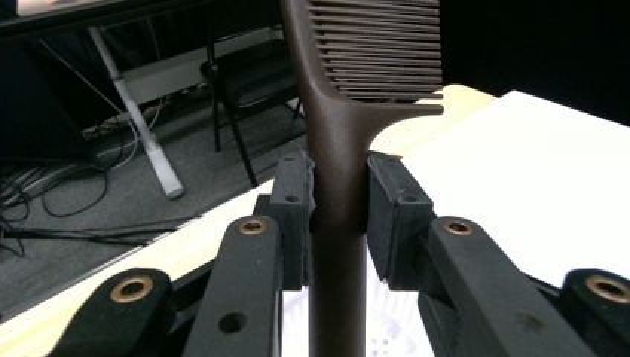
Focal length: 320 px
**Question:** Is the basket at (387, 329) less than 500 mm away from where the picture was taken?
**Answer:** Yes.

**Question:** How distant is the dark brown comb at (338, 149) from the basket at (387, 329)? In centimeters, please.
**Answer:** 19.8 cm.

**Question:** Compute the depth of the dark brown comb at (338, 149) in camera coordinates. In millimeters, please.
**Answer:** 98 mm.

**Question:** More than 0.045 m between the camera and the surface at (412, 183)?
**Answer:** Yes.

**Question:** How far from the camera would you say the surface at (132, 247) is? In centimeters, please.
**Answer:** 114.5 cm.

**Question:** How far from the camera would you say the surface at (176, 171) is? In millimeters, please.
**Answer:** 1427 mm.

